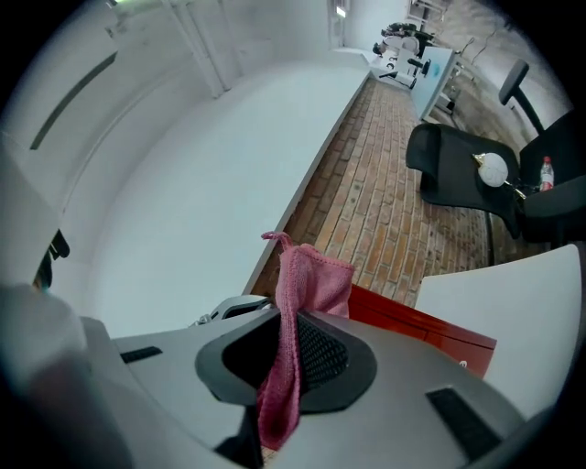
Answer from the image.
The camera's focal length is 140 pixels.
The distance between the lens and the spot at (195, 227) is 528mm.
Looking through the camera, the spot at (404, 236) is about 557mm away.
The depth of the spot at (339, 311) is 117mm.
